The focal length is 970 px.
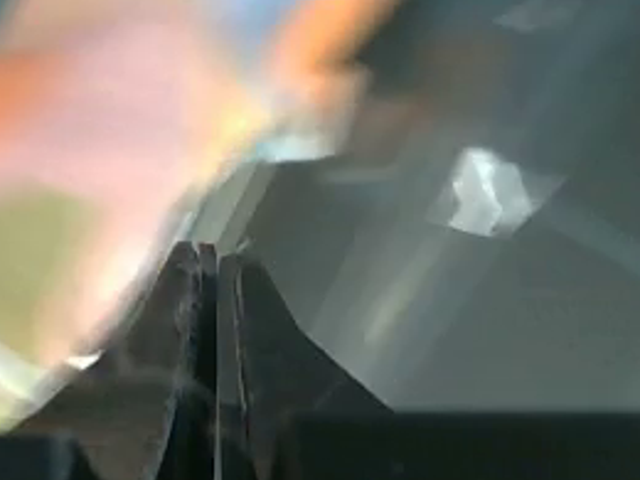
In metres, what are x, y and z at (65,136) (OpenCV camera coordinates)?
(-0.074, -0.030, 0.273)

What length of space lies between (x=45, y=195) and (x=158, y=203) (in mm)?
33

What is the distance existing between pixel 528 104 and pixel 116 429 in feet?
0.936

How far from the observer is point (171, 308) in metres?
0.114

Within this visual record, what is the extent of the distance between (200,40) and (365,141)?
0.285 feet

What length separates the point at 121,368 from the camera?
95 millimetres

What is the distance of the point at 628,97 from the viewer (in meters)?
0.348

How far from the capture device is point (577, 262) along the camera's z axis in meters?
0.372

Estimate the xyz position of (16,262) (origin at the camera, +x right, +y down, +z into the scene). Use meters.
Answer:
(-0.091, 0.007, 0.283)

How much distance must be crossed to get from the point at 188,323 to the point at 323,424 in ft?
0.245

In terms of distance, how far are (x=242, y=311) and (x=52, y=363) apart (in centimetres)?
19.5

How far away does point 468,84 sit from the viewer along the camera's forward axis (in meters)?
0.337

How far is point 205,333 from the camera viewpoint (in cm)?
10.7

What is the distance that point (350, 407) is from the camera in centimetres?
8.7

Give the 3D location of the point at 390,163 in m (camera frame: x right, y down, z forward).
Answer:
(0.024, -0.027, 0.345)

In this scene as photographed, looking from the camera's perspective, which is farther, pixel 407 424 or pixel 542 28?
pixel 542 28

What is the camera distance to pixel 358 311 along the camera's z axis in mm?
367

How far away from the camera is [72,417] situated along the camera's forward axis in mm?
83

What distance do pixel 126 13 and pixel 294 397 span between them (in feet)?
0.661
